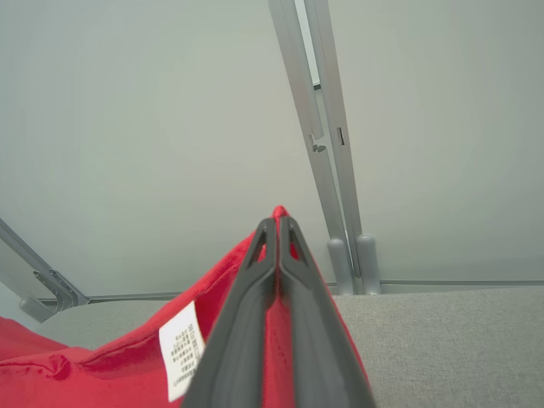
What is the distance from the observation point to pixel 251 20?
1.431ft

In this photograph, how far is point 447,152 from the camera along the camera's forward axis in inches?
19.99

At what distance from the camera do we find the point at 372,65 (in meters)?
0.45

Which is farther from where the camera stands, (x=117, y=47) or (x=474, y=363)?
(x=117, y=47)

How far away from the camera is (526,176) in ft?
1.67

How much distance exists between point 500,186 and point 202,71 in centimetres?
59.5

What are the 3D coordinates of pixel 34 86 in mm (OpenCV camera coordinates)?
(-503, -249, 564)

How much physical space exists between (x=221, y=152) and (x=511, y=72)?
510mm

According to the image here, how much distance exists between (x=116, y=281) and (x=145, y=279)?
13.1 centimetres

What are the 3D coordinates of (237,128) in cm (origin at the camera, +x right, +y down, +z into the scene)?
(-6.7, -14.8, 54.8)

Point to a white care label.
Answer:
(182, 348)

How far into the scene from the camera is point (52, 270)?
97.1cm

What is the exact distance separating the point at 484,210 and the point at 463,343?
14.56 inches

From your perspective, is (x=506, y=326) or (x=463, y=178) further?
(x=463, y=178)

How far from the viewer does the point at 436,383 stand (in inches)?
10.80

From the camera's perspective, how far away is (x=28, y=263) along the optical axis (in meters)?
0.90

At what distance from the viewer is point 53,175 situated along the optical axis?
702mm

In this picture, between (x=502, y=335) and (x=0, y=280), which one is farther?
(x=0, y=280)
